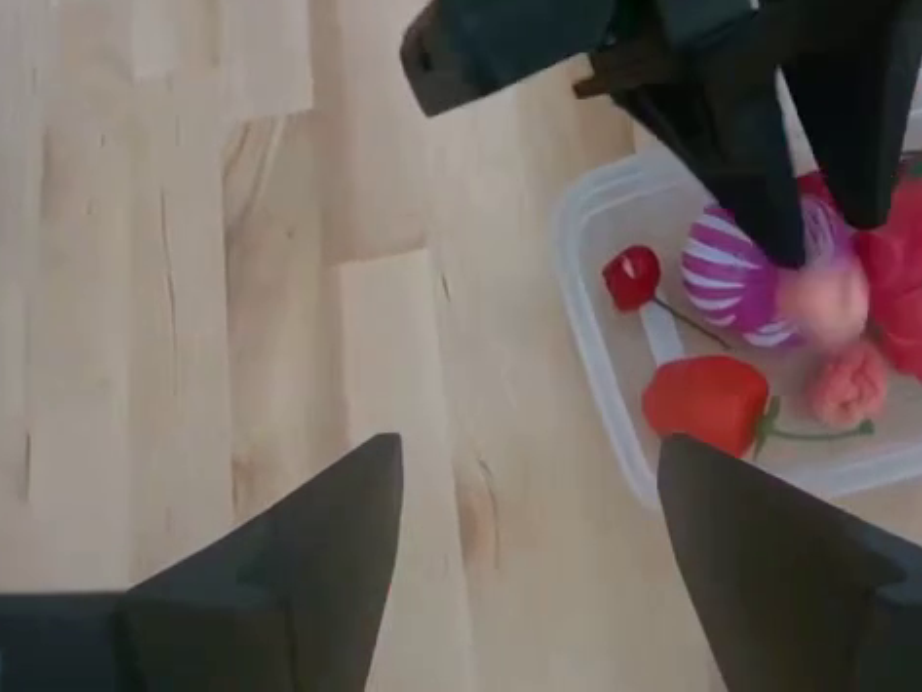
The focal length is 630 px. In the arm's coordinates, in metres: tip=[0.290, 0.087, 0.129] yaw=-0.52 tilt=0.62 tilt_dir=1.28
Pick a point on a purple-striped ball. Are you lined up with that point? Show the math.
Purple-striped ball: at (731, 275)
Where the gripper would land if lowered straight down: (568, 480)
Error right in the image ~ 0.058 m
Error up in the image ~ 0.066 m
Image right, in the arm's axes = (cos(yaw), sin(yaw)) = (cos(-0.52), sin(-0.52)) = (0.868, -0.497)
Image up, in the arm's axes = (-sin(yaw), cos(yaw)) = (0.497, 0.868)
Move = error right * image right + error up * image up = 0.058 * (0.868, -0.497) + 0.066 * (0.497, 0.868) = (0.083, 0.028) m
Target = tip + move = (0.290, 0.087) + (0.083, 0.028) = (0.373, 0.115) m
Length of the move = sqrt(0.083**2 + 0.028**2) = 0.088 m
Lined up (within 0.02 m)? 0.088 >= 0.02, so no
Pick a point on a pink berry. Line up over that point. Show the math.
Pink berry: at (821, 295)
Where the gripper would land if lowered straight down: (568, 480)
Error right in the image ~ 0.083 m
Error up in the image ~ 0.054 m
Image right, in the arm's axes = (cos(yaw), sin(yaw)) = (cos(-0.52), sin(-0.52)) = (0.868, -0.497)
Image up, in the arm's axes = (-sin(yaw), cos(yaw)) = (0.497, 0.868)
Move = error right * image right + error up * image up = 0.083 * (0.868, -0.497) + 0.054 * (0.497, 0.868) = (0.099, 0.006) m
Target = tip + move = (0.290, 0.087) + (0.099, 0.006) = (0.389, 0.093) m
Length of the move = sqrt(0.099**2 + 0.006**2) = 0.099 m
Lined up before moving (within 0.02 m)? 0.099 >= 0.02, so no
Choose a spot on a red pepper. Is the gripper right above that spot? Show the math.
Red pepper: at (704, 404)
Where the gripper would land if lowered straight down: (568, 480)
Error right in the image ~ 0.047 m
Error up in the image ~ 0.024 m
Image right, in the arm's axes = (cos(yaw), sin(yaw)) = (cos(-0.52), sin(-0.52)) = (0.868, -0.497)
Image up, in the arm's axes = (-sin(yaw), cos(yaw)) = (0.497, 0.868)
Move = error right * image right + error up * image up = 0.047 * (0.868, -0.497) + 0.024 * (0.497, 0.868) = (0.053, -0.003) m
Target = tip + move = (0.290, 0.087) + (0.053, -0.003) = (0.343, 0.084) m
Length of the move = sqrt(0.053**2 + (-0.003)**2) = 0.053 m
Lined up (within 0.02 m)? 0.053 >= 0.02, so no
